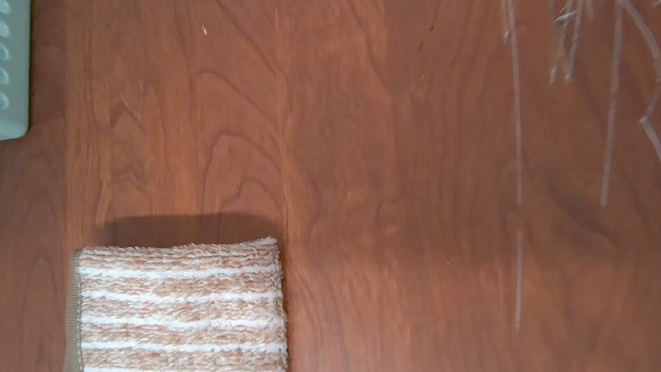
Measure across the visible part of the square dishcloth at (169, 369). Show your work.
Actual span ≈ 13.2 cm
Edges: (65, 369), (287, 369)
Span in pixels = 287 − 65 = 222 px
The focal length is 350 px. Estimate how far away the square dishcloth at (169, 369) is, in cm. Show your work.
Depth = focal length × actual span / span in pixels = 350 × 13.2 / 222 = 20.8 cm
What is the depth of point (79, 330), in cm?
20.7
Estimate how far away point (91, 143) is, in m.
0.24
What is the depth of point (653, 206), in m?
0.17
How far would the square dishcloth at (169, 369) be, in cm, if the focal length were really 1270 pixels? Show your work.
Depth = focal length × actual span / span in pixels = 1270 × 13.2 / 222 = 75.5 cm
